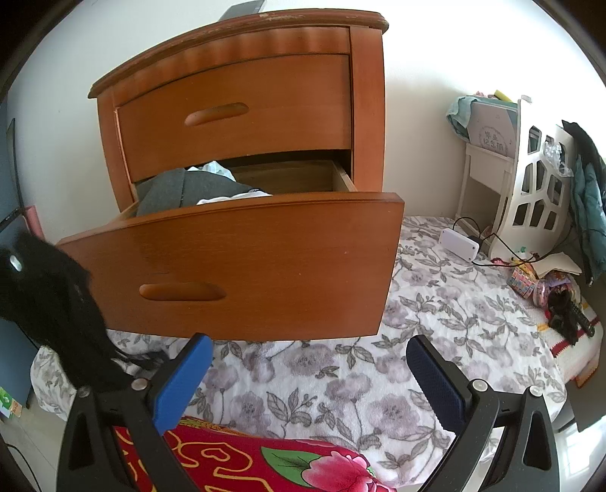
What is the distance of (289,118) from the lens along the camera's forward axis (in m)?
0.271

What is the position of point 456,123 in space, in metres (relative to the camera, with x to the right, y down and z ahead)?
(0.460, -0.442, 0.504)

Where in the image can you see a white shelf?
(530, 189)

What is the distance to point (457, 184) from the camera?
26.09 inches

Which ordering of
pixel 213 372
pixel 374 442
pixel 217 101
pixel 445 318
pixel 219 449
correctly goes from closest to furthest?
pixel 219 449
pixel 374 442
pixel 217 101
pixel 213 372
pixel 445 318

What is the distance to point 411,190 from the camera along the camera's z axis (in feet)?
2.265

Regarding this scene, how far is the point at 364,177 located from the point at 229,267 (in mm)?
242

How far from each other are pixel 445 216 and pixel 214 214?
83.9 centimetres

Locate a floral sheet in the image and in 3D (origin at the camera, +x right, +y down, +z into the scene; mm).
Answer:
(435, 302), at (255, 73, 410)

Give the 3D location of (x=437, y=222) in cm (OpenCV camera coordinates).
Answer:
(43.5, -14.7, 68.1)

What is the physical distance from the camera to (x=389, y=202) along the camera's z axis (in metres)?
0.144

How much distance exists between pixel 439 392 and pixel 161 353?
428 mm

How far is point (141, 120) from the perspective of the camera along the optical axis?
0.244 metres

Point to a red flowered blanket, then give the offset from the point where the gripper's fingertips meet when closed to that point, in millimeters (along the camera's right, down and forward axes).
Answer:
[246,461], offset (-41, 93, -20)

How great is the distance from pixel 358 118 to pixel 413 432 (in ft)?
1.408

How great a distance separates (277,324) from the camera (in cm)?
21.4

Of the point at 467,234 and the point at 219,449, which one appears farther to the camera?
the point at 467,234

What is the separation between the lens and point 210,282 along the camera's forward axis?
184mm

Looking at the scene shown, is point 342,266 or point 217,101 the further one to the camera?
point 217,101

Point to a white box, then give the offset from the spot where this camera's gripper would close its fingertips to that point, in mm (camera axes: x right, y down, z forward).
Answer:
(458, 243), offset (397, -97, 387)

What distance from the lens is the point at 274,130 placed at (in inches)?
11.06
